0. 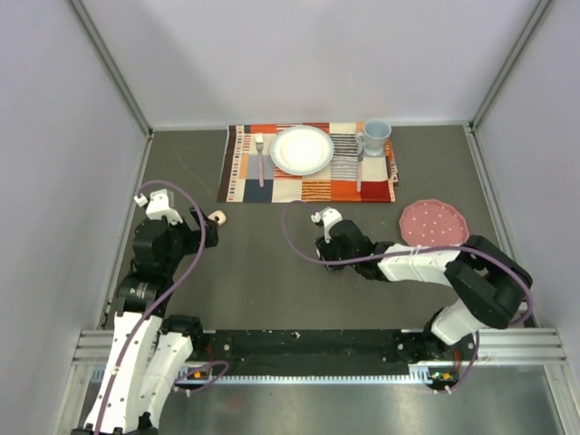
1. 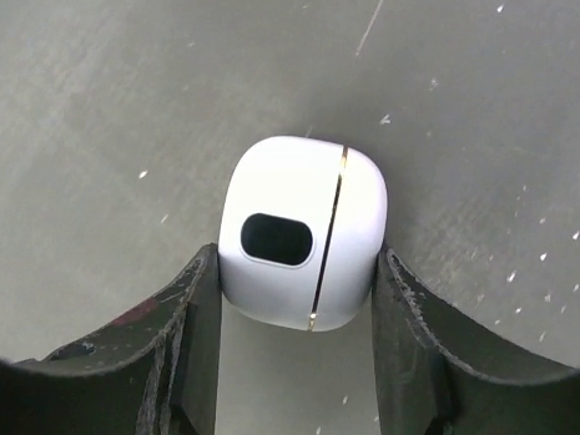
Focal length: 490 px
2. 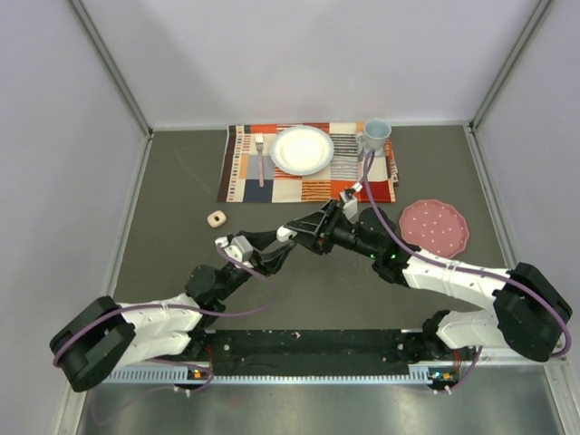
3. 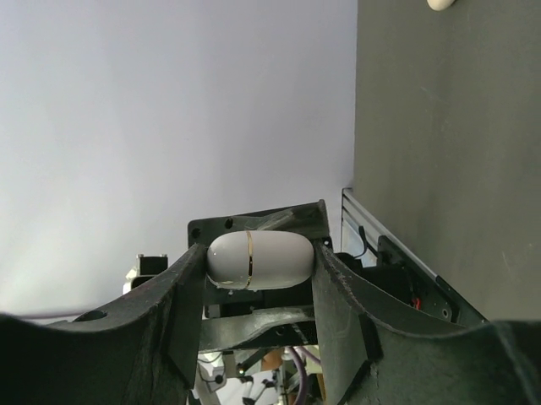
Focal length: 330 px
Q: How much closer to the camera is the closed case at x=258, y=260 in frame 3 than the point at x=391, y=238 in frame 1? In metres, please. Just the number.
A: 0.024
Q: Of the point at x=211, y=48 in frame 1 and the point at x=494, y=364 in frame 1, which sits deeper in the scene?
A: point at x=211, y=48 in frame 1
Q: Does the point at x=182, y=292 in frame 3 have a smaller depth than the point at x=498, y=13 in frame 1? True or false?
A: True
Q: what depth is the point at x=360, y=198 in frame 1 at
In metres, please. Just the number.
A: 0.127
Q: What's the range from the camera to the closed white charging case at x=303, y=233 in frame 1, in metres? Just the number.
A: 0.127
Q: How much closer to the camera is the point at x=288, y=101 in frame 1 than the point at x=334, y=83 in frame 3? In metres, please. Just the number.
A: 0.504
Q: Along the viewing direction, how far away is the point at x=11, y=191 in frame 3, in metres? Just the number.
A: 0.659
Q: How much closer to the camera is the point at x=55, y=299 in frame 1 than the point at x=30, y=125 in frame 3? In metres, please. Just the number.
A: 0.453
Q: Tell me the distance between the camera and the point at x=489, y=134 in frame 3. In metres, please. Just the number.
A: 0.304
